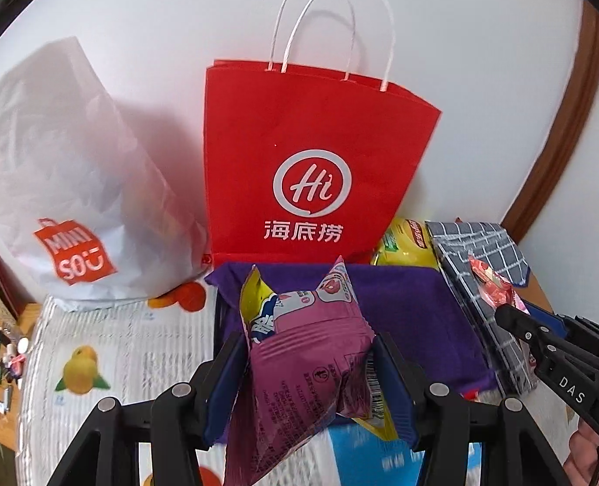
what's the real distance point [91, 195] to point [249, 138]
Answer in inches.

6.0 inches.

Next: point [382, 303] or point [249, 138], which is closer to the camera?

Point [249, 138].

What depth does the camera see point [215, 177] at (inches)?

10.1 inches.

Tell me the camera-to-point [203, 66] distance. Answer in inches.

10.1 inches.

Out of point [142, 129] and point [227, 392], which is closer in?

Point [227, 392].

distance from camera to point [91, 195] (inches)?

7.0 inches.

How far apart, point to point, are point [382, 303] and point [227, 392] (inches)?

12.6 inches.

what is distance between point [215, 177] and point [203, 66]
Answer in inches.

6.0 inches.

